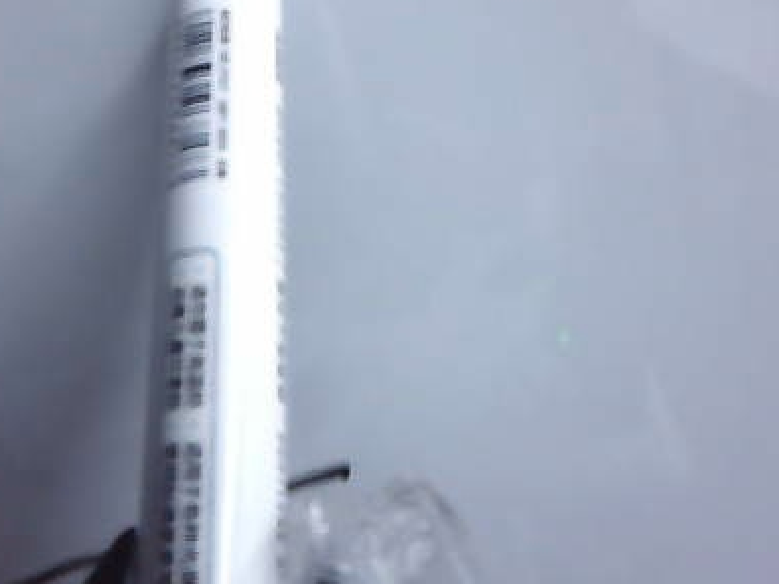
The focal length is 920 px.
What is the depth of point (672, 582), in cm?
17.6
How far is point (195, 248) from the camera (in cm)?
10.1
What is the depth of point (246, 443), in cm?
9.2
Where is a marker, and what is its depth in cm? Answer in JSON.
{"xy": [218, 449], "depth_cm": 9.1}
